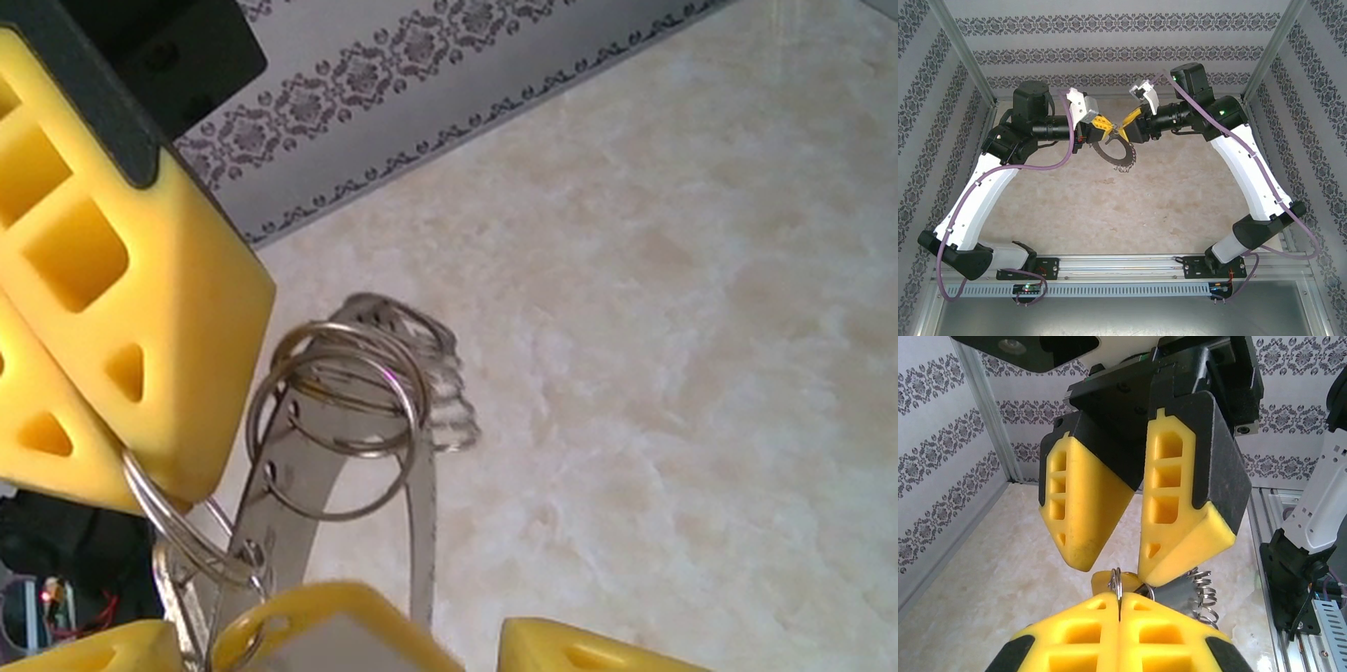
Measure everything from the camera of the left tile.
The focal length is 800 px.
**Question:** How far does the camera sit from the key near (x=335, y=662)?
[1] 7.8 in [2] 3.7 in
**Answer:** [2] 3.7 in

